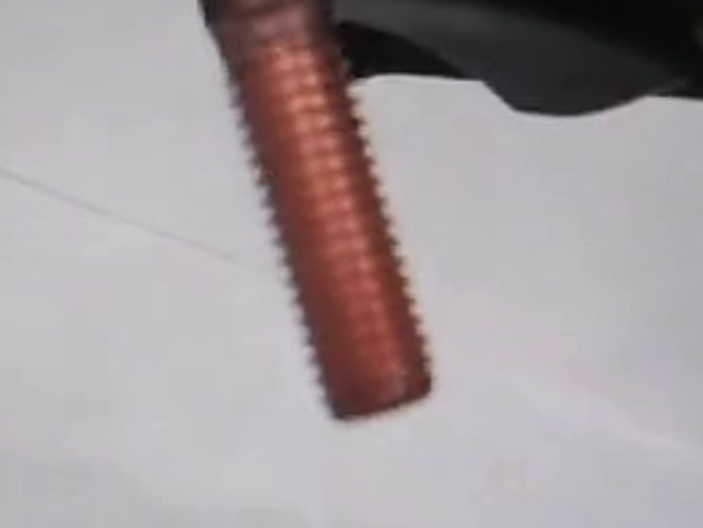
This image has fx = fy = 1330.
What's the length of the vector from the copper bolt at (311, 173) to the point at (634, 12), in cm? Roughly 5.0 cm in a straight line.
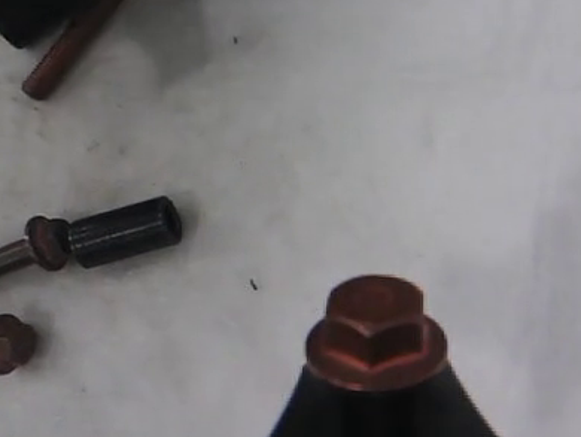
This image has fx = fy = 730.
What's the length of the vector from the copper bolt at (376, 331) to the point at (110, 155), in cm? Roughly 20.3 cm in a straight line.
